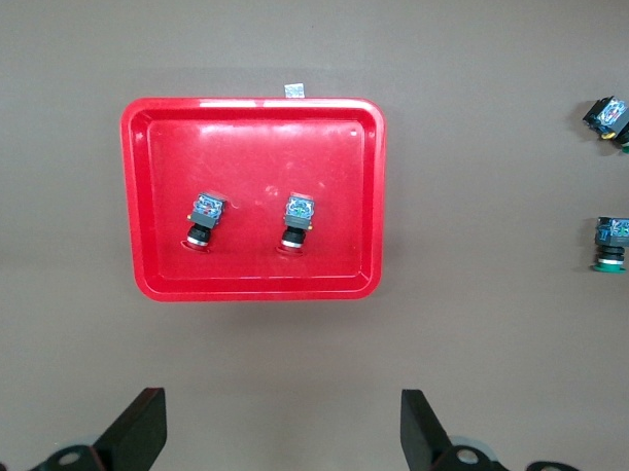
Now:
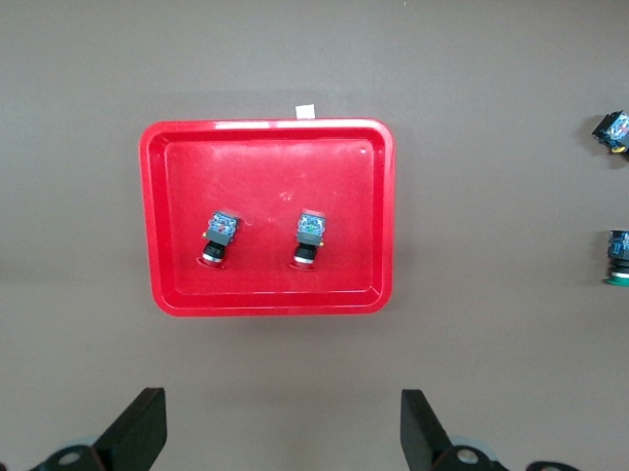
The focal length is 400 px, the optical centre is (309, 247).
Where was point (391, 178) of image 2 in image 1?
[382, 161]
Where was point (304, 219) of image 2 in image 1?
[292, 202]
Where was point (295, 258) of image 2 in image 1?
[283, 242]
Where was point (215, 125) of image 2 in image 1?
[200, 103]
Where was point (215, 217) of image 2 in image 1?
[200, 199]
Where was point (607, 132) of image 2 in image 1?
[598, 117]
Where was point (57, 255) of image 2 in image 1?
[33, 237]
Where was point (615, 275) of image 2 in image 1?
[601, 261]
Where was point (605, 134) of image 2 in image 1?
[596, 119]
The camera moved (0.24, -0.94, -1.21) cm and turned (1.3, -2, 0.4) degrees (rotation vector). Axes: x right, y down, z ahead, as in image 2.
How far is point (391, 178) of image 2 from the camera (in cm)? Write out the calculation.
In image 1: (382, 161)
Lens distortion: small
With the camera's turn undone = (382, 161) rotated by (-1.3, 2, -0.4) degrees = (396, 169)
Shift in y = 169 − 178 = -9 px, too small to triangulate
Depth ≈ 52.6 cm
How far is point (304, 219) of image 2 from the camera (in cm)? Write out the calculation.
In image 1: (292, 202)
Lens distortion: small
With the camera's turn undone = (292, 202) rotated by (-1.3, 2, -0.4) degrees = (306, 211)
Shift in y = 211 − 219 = -8 px, too small to triangulate
Depth ≈ 53.2 cm
